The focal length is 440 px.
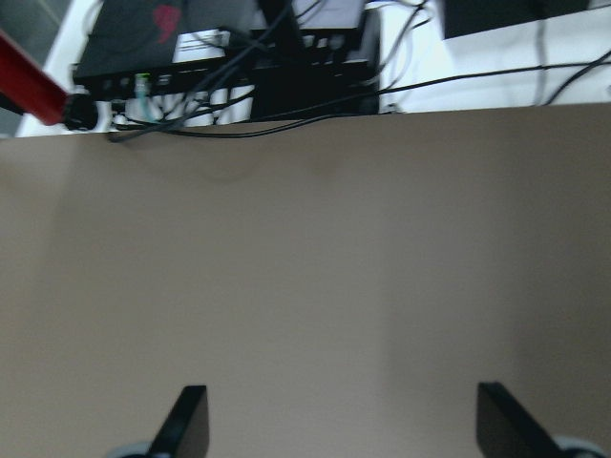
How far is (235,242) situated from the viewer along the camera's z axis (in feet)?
1.406

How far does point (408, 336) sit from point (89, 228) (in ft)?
1.154

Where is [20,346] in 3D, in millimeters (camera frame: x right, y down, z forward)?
(-277, 112, 429)

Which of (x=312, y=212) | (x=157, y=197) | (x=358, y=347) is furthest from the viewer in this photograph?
(x=157, y=197)

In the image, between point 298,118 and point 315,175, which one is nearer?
point 315,175

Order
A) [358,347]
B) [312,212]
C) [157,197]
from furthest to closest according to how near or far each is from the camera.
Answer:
[157,197] → [312,212] → [358,347]

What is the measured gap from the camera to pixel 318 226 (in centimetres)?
41.7

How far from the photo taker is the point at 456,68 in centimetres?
54.3

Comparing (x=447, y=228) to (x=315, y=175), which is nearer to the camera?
(x=447, y=228)

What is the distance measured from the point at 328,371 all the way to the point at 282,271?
99 millimetres

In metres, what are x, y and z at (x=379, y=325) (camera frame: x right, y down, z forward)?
(0.059, 0.076, 0.359)

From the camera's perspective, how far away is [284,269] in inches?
15.88

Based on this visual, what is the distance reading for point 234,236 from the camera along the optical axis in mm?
432

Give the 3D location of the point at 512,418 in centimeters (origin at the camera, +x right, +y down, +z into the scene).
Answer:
(5.3, 4.9, 11.5)

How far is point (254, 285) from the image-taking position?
0.402m

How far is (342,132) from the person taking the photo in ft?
1.516

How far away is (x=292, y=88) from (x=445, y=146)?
0.198 metres

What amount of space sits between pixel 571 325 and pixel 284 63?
37.9 cm

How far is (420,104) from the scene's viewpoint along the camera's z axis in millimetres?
528

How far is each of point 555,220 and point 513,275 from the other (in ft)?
0.196

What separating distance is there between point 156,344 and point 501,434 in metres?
0.337

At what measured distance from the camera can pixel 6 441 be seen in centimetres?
38.4
